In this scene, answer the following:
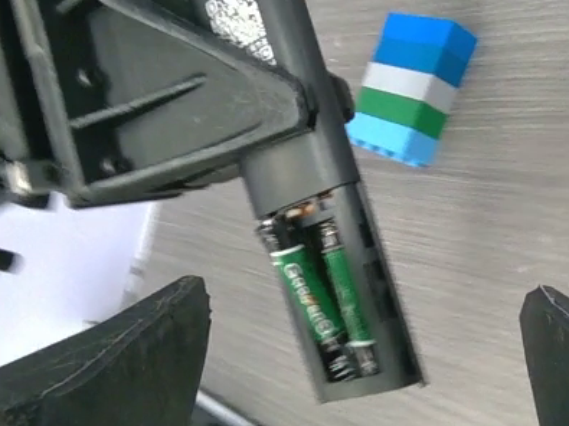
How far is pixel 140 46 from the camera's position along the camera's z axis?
0.671 feet

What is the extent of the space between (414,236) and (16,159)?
11.32 inches

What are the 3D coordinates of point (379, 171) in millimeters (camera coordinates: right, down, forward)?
(74, -31, 476)

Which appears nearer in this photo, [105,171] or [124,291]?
[105,171]

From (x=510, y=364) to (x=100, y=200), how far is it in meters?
0.26

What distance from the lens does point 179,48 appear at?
0.20 metres

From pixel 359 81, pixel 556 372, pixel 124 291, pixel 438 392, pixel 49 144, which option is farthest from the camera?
pixel 124 291

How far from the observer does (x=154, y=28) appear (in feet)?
0.63

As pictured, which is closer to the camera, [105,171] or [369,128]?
[105,171]

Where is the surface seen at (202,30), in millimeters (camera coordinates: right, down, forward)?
(-23, -54, 192)

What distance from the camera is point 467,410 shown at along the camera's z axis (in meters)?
0.38

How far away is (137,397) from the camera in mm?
111

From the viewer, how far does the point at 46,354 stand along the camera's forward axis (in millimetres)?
102

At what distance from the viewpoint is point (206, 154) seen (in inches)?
7.42

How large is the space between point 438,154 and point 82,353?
36.8 cm

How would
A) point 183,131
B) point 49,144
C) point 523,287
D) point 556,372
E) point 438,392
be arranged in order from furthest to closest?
point 438,392
point 523,287
point 49,144
point 183,131
point 556,372

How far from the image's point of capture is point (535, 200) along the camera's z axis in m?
0.37

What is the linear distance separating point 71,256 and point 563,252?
594 mm

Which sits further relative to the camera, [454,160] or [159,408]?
[454,160]

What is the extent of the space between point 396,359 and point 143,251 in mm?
592

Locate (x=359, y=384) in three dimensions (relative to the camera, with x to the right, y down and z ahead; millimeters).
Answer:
(22, 50, 177)

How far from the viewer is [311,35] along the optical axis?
18.2cm

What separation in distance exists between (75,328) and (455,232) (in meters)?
0.55
